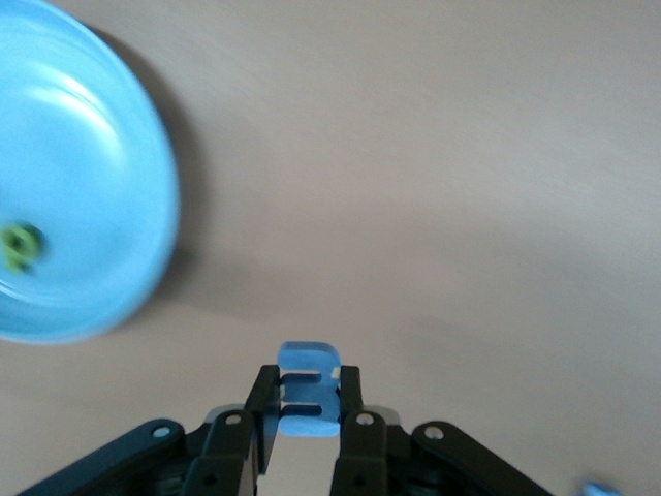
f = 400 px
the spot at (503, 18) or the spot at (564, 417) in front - the spot at (503, 18)
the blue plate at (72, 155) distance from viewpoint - 10 inches
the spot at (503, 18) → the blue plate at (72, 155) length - 11 inches
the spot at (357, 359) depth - 11 inches
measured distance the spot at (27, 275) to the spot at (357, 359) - 9 inches
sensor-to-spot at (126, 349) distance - 11 inches
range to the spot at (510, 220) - 10 inches
